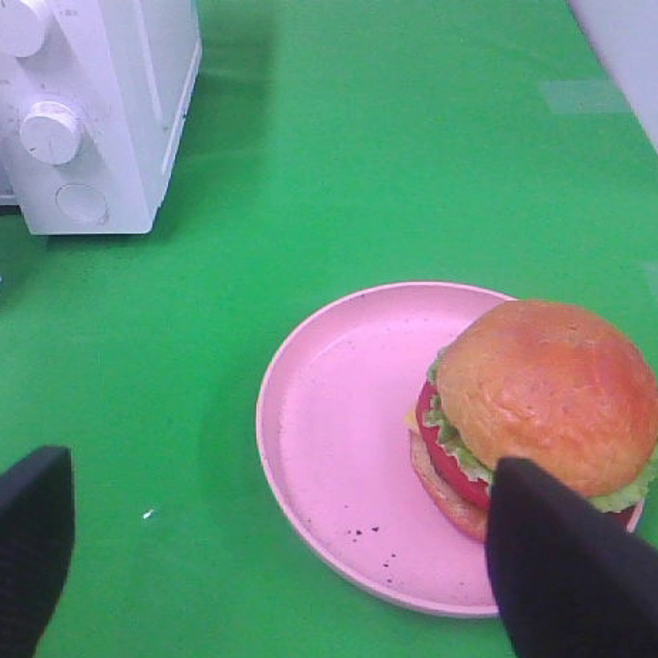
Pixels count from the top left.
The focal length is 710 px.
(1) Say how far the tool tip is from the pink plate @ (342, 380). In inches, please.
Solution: 12.5
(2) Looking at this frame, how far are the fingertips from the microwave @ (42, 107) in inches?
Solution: 15.5
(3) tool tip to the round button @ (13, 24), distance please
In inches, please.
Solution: 14.5
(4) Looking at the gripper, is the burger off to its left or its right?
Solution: right
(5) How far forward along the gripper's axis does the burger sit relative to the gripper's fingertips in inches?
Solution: 6.9
